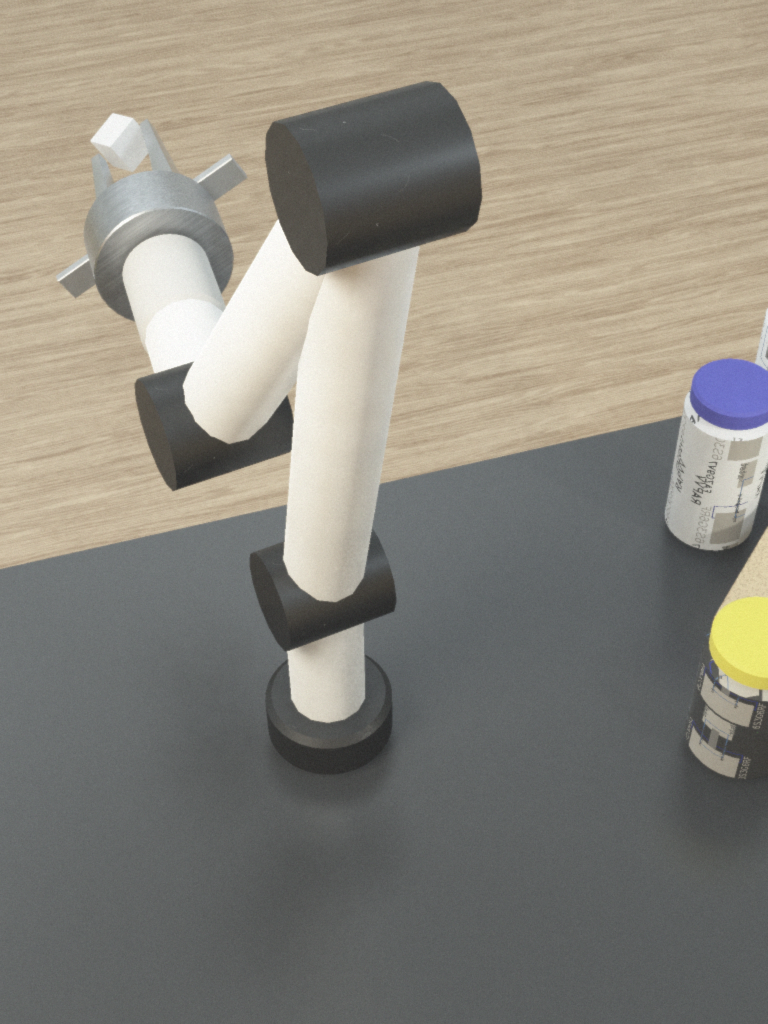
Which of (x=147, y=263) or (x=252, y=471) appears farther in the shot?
(x=252, y=471)

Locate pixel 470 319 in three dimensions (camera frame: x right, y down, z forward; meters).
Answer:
(0.130, -0.289, 2.333)

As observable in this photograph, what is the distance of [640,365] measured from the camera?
7.407 ft

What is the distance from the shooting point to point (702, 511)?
3.376ft

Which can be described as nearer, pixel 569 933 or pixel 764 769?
pixel 569 933

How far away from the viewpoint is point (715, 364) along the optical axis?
0.998 metres

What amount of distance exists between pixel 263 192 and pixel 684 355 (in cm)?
76.1

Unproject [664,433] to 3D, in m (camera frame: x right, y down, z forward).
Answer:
(0.206, -0.058, 1.140)

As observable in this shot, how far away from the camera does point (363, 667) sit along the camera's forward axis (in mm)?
911

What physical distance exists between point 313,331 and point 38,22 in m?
2.529

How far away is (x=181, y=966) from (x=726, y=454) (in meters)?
0.456

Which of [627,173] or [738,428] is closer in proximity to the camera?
[738,428]

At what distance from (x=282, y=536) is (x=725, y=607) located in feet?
1.063

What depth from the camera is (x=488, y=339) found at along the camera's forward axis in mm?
2301

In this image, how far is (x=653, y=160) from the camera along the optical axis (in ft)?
8.579

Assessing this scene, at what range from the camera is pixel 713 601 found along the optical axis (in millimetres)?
1030

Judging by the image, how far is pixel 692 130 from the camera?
2.676 meters

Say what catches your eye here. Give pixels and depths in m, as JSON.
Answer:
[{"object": "jar", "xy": [720, 455], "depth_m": 0.989}]
